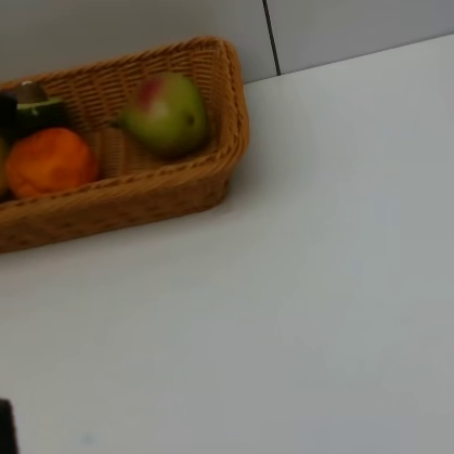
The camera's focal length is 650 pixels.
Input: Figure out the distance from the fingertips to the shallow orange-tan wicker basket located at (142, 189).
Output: roughly 15.5 inches
